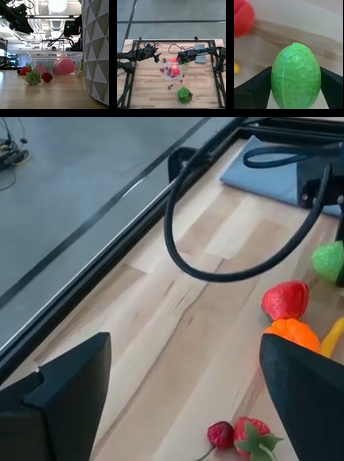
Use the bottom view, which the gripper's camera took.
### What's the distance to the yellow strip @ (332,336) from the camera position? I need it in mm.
approximately 315 mm

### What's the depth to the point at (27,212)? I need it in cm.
approximately 210.6 cm

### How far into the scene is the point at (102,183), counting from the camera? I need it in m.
approximately 2.216 m

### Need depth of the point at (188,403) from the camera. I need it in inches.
approximately 11.7 in

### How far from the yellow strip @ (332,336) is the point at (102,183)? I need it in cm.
approximately 217.0 cm

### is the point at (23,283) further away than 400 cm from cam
nope

